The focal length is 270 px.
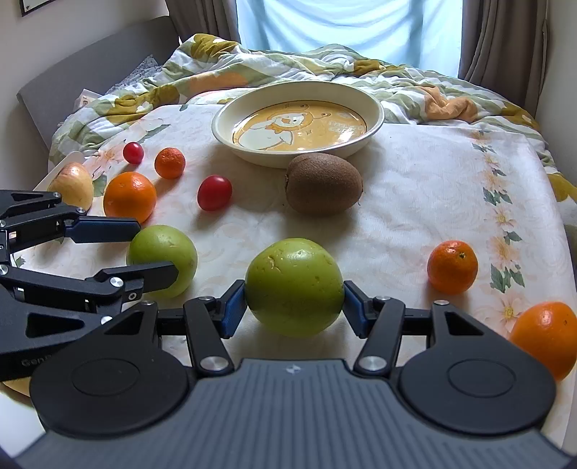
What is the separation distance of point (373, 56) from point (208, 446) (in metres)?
1.558

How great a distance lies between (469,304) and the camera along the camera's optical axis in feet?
0.487

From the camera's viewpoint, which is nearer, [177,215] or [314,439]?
[314,439]

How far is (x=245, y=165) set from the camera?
27.0 centimetres

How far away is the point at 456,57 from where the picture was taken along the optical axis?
39.37 inches

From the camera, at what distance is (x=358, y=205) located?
21.8 centimetres

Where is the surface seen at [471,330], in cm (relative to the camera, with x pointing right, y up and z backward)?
(5.6, -3.3, -6.5)

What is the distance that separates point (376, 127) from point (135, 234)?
0.747ft

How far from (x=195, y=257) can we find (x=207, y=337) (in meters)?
0.110

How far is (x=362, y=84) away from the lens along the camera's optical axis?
0.844 metres

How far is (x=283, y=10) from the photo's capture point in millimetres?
1169

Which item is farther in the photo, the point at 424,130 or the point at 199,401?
the point at 424,130

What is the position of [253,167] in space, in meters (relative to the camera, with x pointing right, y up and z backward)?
(-0.039, 0.057, -0.266)

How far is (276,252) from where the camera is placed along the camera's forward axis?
0.122 metres

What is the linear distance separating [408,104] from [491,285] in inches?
24.27

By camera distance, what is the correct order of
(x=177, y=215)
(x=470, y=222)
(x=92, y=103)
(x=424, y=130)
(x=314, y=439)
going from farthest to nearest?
(x=92, y=103) → (x=424, y=130) → (x=177, y=215) → (x=470, y=222) → (x=314, y=439)

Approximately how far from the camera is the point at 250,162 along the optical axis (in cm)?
25.2

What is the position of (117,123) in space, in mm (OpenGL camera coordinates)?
(-659, 378, -803)

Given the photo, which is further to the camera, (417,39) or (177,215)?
(417,39)

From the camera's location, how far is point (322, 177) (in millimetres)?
195

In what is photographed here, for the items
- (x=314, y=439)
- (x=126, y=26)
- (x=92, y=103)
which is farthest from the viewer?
(x=126, y=26)

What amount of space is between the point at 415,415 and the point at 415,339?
111 mm

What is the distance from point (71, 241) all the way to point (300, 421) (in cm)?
31.1
